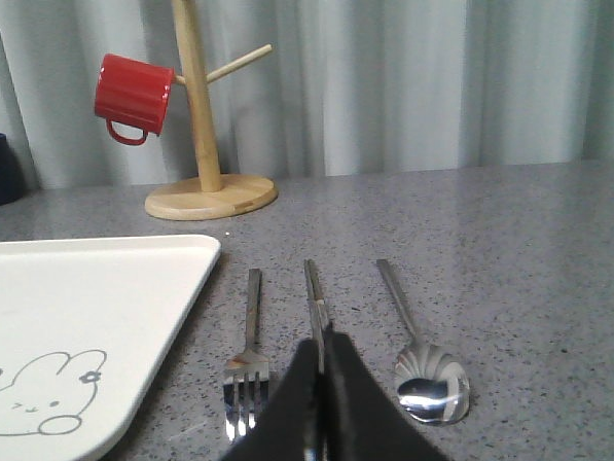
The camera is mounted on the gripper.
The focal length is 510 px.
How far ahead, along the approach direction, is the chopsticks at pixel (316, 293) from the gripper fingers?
Approx. 0.226 m

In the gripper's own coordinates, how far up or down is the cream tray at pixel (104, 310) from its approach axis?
0.103 m down

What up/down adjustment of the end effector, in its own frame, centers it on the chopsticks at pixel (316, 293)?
0.095 m down

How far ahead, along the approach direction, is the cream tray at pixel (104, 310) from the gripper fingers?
Approx. 0.215 m

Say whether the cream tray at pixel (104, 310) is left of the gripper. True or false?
True

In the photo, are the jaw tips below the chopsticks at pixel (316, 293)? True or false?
True

